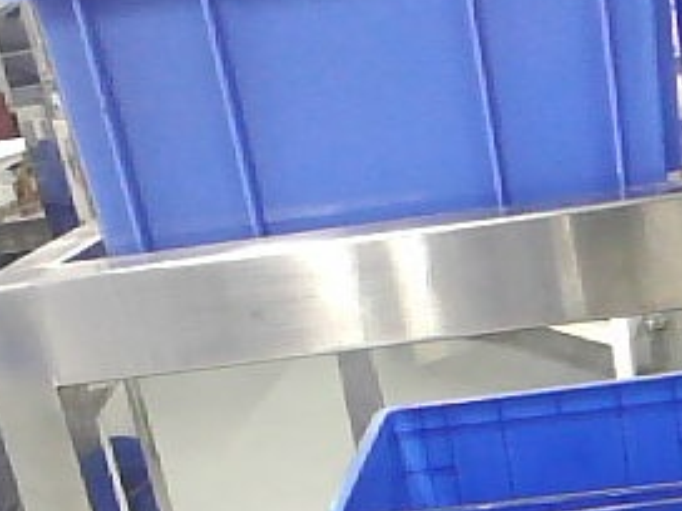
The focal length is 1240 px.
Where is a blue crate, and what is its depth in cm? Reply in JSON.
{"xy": [440, 53], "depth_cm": 64.3}
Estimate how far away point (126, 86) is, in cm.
65.7
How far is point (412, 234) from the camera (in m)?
0.63
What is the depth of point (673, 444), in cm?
140.2
